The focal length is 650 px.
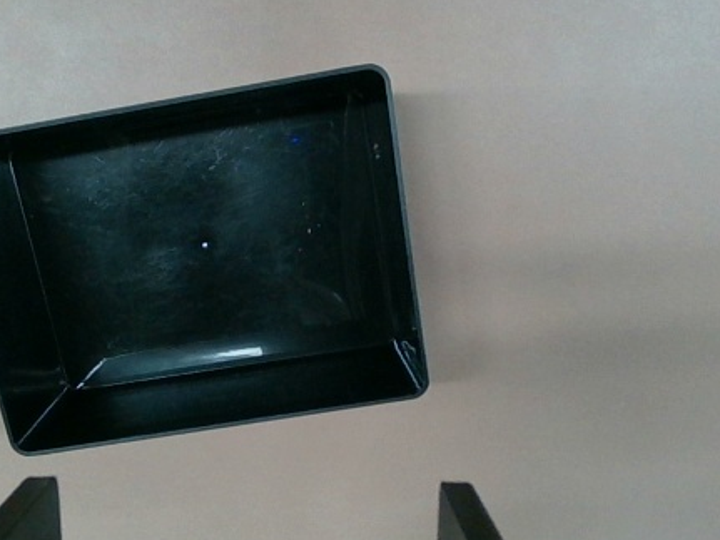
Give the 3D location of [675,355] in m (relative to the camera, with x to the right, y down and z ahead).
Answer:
(0.275, 0.075, 0.592)

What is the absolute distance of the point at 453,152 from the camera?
544 mm

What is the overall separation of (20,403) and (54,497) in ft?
1.198

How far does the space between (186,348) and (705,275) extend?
453 millimetres

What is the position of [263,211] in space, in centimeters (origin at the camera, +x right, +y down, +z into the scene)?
(-8.2, -4.9, 53.9)

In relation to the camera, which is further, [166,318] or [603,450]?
[603,450]

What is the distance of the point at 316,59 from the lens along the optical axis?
52.0 cm

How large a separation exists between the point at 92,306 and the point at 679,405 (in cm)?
52.6

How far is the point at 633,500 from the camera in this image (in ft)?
2.026

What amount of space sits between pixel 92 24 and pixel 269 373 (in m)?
0.319

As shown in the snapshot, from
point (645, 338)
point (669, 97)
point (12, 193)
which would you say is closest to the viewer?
point (12, 193)

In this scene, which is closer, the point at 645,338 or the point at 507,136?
the point at 507,136

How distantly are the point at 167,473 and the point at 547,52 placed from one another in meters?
0.491

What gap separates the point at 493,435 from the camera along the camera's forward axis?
1.955 ft

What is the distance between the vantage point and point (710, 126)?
55.5 centimetres

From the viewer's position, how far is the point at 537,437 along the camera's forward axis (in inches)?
23.57

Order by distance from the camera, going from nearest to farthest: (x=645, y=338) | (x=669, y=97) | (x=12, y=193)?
1. (x=12, y=193)
2. (x=669, y=97)
3. (x=645, y=338)

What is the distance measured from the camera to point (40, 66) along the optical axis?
0.503 metres

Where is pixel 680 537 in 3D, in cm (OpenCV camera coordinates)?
(29.6, 24.8, 62.8)

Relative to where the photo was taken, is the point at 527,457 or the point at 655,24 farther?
the point at 527,457

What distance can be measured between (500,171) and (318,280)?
17.7cm

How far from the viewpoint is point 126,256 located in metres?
0.538

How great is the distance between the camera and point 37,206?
0.522 m
